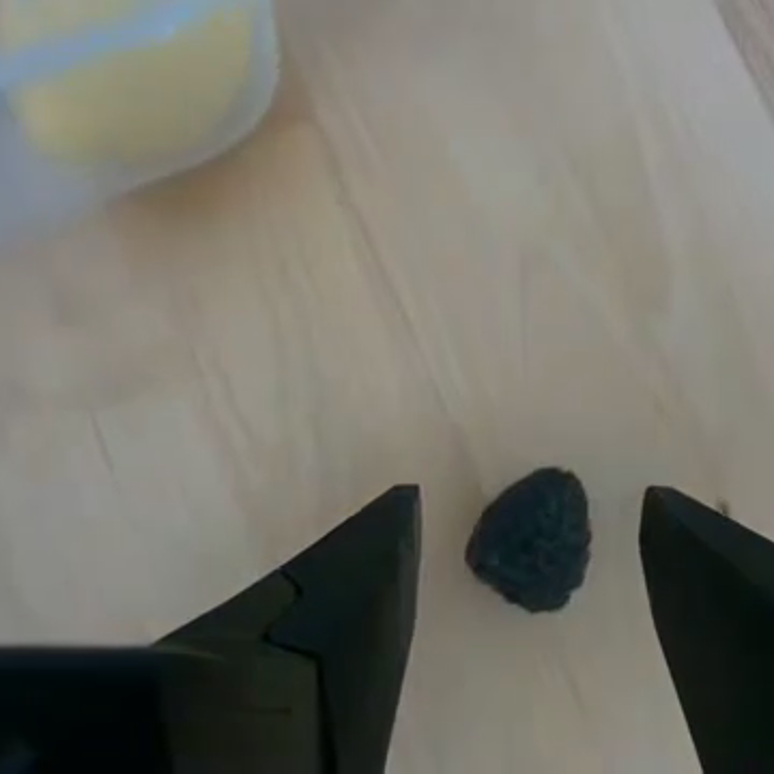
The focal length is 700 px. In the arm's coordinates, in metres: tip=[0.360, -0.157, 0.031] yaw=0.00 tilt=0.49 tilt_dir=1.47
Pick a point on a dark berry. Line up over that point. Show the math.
Dark berry: pixel (534, 536)
Where the gripper would land: (516, 509)
Offset right in the image ≈ 0.003 m
Offset up in the image ≈ -0.006 m
Image right, in the arm's axes = (cos(yaw), sin(yaw)) = (cos(0.00), sin(0.00)) = (1.000, 0.000)
Image up, in the arm's axes = (-sin(yaw), cos(yaw)) = (0.000, 1.000)
Move = offset right × image right + offset up × image up = 0.003 × (1.000, 0.000) + (-0.006) × (0.000, 1.000) = (0.003, -0.006) m
New position = tip + move = (0.360, -0.157) + (0.003, -0.006) = (0.363, -0.163) m
Distance to move = √(0.003² + (-0.006)²) = 0.007 m
Already lined up (within 0.02 m)? 0.007 < 0.02, so yes
